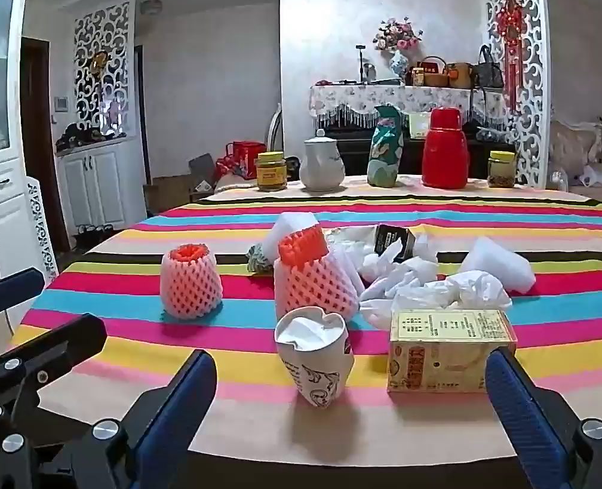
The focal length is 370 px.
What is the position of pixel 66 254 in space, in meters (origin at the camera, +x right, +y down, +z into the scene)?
(-2.413, 0.074, 3.215)

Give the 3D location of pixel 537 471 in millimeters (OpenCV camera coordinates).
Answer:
(58, 59, 66)

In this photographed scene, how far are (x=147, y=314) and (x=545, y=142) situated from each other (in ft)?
8.619

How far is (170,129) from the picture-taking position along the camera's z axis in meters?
4.007

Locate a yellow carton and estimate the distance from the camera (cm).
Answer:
[448, 351], 24.7 cm

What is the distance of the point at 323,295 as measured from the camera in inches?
13.21

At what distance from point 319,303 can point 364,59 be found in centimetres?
294.1

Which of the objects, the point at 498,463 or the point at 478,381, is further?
the point at 478,381

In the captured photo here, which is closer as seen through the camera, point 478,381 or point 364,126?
point 478,381

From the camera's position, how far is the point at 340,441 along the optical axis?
8.97 inches

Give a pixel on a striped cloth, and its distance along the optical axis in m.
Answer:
[469,465], 0.189 m

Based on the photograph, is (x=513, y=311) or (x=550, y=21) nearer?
(x=513, y=311)

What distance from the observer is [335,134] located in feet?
8.759

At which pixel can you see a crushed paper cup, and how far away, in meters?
[315,360], 0.233 meters

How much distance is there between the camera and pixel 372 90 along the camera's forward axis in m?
2.574

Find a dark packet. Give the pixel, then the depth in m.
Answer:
[390,235], 0.457 m

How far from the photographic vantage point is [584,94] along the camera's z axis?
8.853 feet

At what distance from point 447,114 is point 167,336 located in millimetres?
933

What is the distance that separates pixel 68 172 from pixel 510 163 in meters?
3.726

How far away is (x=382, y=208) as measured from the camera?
0.821 metres

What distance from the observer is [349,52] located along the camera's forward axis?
2756 millimetres
